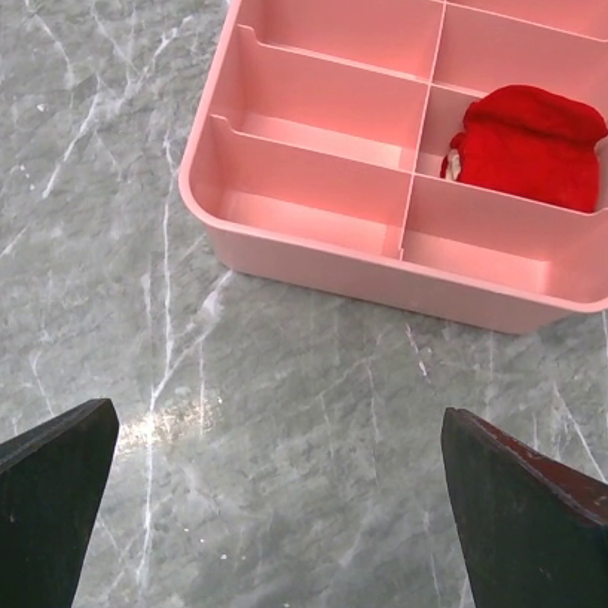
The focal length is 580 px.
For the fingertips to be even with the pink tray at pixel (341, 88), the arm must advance 263 millimetres.
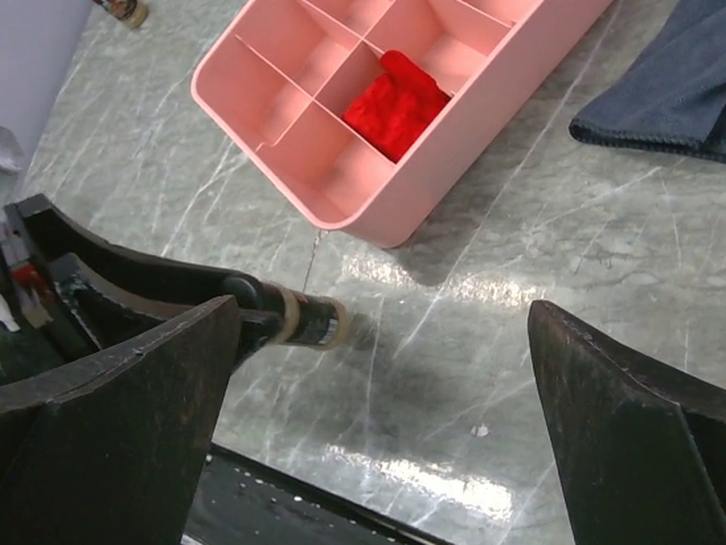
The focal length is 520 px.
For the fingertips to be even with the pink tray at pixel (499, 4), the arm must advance 346 millimetres.
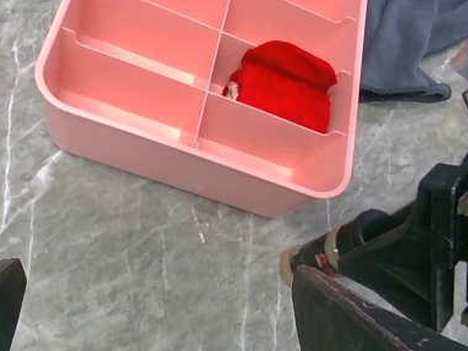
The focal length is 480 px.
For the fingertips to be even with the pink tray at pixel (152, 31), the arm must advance 291 millimetres.
